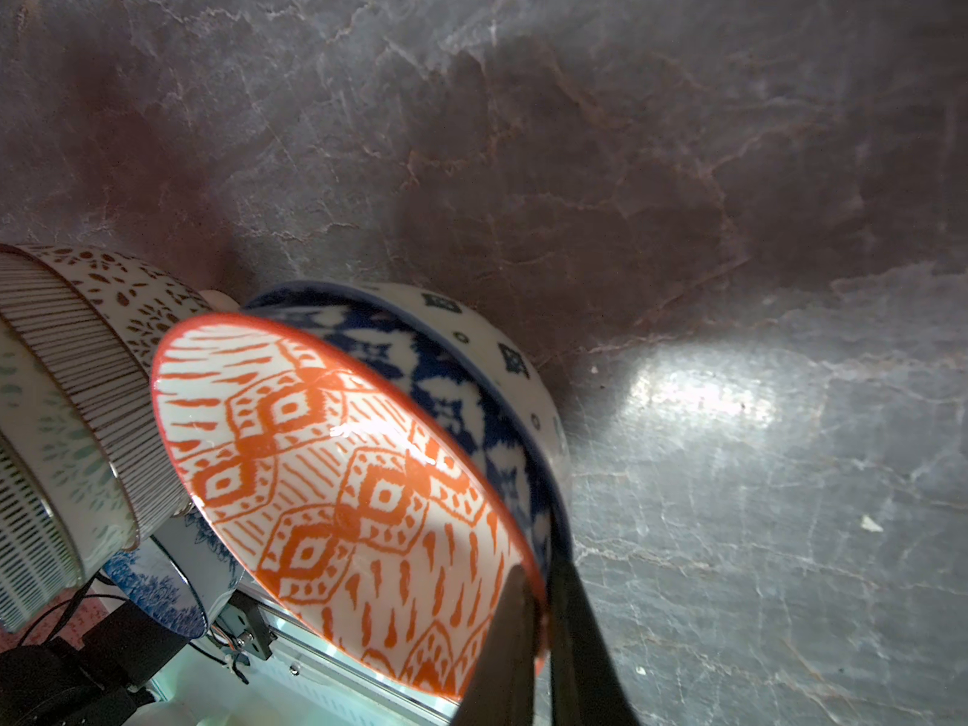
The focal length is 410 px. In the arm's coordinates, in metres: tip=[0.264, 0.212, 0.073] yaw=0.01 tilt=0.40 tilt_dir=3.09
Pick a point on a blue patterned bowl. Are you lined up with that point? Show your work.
Blue patterned bowl: at (467, 389)
Going straight down, the gripper lands at: (608, 435)
Gap right in the image ~ -0.015 m
Gap up in the image ~ 0.047 m
Image right, in the arm's axes = (cos(yaw), sin(yaw)) = (cos(0.01), sin(0.01)) = (1.000, 0.010)
Image up, in the arm's axes = (-sin(yaw), cos(yaw)) = (-0.010, 1.000)
Move = gap right * image right + gap up * image up = -0.015 * (1.000, 0.010) + 0.047 * (-0.010, 1.000) = (-0.015, 0.047) m
New position = tip + move = (0.264, 0.212) + (-0.015, 0.047) = (0.249, 0.259) m
Length of the move = sqrt((-0.015)**2 + 0.047**2) = 0.049 m
Lined up (within 0.02 m)? 0.049 >= 0.02, so no
